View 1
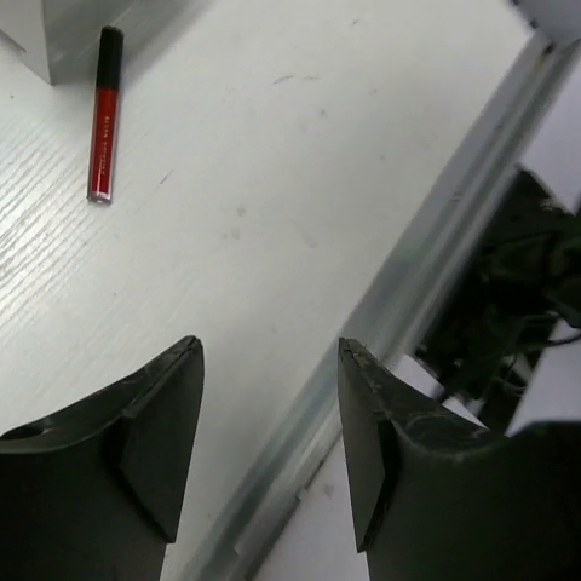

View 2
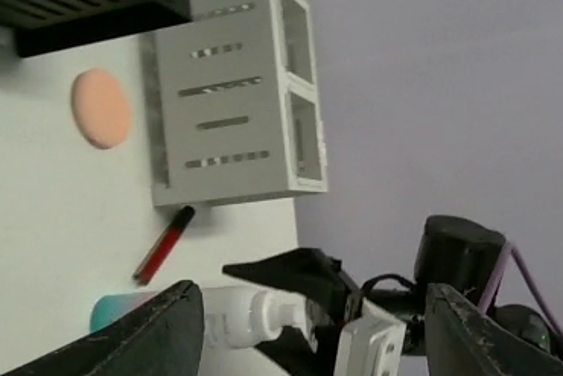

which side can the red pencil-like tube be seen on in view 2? left
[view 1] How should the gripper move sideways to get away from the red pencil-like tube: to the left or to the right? right
